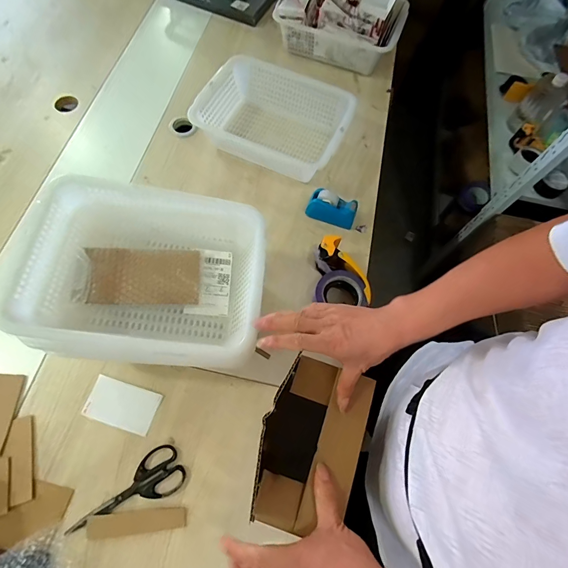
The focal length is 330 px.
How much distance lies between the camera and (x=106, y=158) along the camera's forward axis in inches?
37.20

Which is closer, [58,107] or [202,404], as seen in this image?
[202,404]

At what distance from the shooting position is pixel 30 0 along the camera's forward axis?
1084mm

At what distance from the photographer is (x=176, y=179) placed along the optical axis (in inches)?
32.77

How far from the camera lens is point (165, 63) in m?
1.056

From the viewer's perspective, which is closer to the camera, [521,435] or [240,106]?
[521,435]

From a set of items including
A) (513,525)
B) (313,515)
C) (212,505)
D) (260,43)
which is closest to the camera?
(513,525)

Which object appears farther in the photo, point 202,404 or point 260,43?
point 260,43

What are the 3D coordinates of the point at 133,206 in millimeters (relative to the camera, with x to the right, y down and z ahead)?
(-258, -134, 573)

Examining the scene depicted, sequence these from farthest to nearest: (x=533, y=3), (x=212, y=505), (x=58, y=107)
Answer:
(x=533, y=3)
(x=58, y=107)
(x=212, y=505)

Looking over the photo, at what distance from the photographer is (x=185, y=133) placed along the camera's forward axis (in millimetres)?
892

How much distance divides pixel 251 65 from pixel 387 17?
406 millimetres

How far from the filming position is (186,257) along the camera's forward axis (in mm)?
610

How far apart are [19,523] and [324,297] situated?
64.4cm

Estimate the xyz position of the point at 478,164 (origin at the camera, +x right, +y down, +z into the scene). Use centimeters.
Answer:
(93.0, -57.5, 159.5)

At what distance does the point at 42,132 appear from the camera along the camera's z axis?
90.4 centimetres

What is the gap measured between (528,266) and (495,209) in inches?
33.00

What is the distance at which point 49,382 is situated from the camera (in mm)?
639

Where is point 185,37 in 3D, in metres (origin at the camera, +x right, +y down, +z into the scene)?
(-0.318, -0.798, 1.078)

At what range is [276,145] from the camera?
874mm

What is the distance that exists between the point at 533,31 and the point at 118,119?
5.397ft

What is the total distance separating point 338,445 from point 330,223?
51.2cm

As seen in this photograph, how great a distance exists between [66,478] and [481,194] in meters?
1.580
